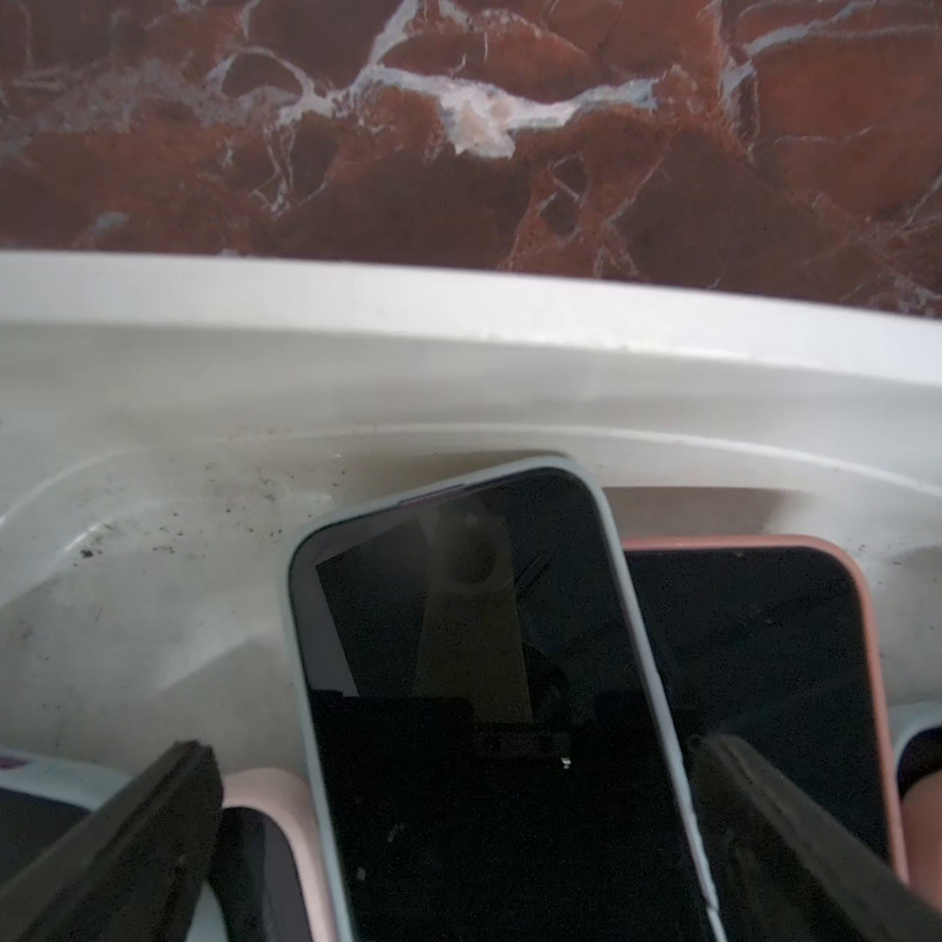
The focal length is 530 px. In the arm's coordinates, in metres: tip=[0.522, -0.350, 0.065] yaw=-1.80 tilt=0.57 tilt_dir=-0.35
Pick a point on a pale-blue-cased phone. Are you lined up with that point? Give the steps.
Pale-blue-cased phone: at (487, 652)
Going straight down, the gripper lands at: (449, 736)
Offset right in the image ≈ 0.009 m
Offset up in the image ≈ 0.015 m
Image right, in the arm's axes = (cos(yaw), sin(yaw)) = (cos(-1.80), sin(-1.80)) = (-0.227, -0.974)
Image up, in the arm's axes = (-sin(yaw), cos(yaw)) = (0.974, -0.227)
Move = offset right × image right + offset up × image up = 0.009 × (-0.227, -0.974) + 0.015 × (0.974, -0.227) = (0.013, -0.012) m
Goal = tip + move = (0.522, -0.350) + (0.013, -0.012) = (0.535, -0.362) m
Length of the move = √(0.013² + (-0.012)²) = 0.018 m
Lined up (within 0.02 m)? 0.018 < 0.02, so yes
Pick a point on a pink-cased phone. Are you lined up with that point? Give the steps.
Pink-cased phone: at (764, 637)
Going straight down, the gripper lands at: (449, 736)
Offset right in the image ≈ 0.070 m
Offset up in the image ≈ 0.017 m
Image right, in the arm's axes = (cos(yaw), sin(yaw)) = (cos(-1.80), sin(-1.80)) = (-0.227, -0.974)
Image up, in the arm's axes = (-sin(yaw), cos(yaw)) = (0.974, -0.227)
Move = offset right × image right + offset up × image up = 0.070 × (-0.227, -0.974) + 0.017 × (0.974, -0.227) = (0.001, -0.072) m
Goal = tip + move = (0.522, -0.350) + (0.001, -0.072) = (0.523, -0.422) m
Length of the move = √(0.001² + (-0.072)²) = 0.072 m
Lined up (within 0.02 m)? 0.072 ≥ 0.02, so no
